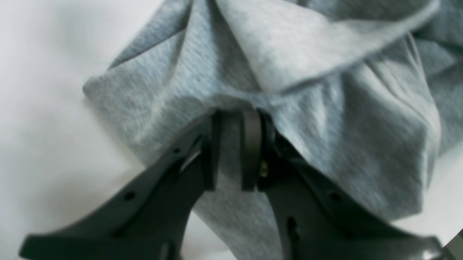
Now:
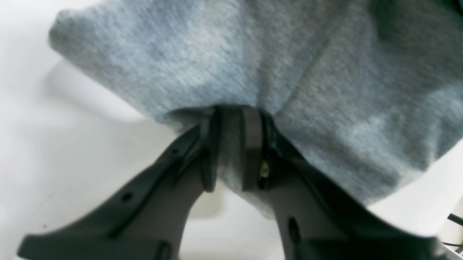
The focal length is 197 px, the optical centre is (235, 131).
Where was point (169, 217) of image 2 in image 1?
on the gripper
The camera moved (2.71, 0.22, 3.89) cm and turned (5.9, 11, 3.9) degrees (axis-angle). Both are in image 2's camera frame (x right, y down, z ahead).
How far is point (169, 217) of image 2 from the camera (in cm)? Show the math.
Same point in image 1: it moves with the camera, so can't triangulate
Depth by eye ≈ 7.3 cm
